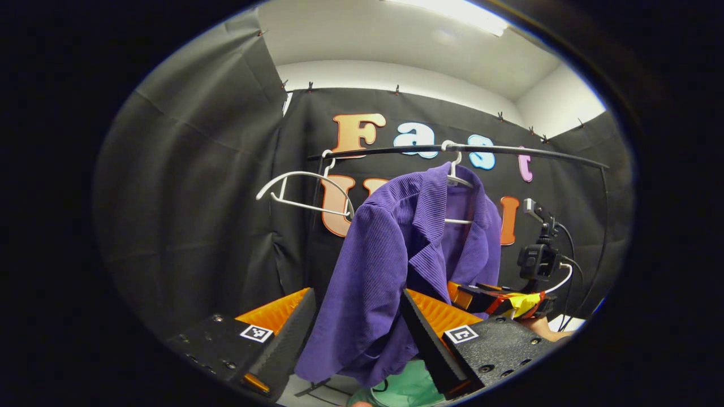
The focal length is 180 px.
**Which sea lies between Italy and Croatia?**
The Adriatic Sea

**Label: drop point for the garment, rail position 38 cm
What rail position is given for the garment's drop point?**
The drop point is at rail position 38 cm.

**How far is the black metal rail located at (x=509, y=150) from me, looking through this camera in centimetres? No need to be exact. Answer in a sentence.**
The black metal rail located at (x=509, y=150) sits about 27 centimeters away.

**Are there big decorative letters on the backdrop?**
Yes, several large letters are fixed to the dark backdrop.

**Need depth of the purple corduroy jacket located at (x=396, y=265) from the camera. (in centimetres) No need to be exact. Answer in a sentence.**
I'd say 23 centimeters.

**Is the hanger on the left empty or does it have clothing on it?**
The hanger on the left is empty.

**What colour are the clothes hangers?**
White

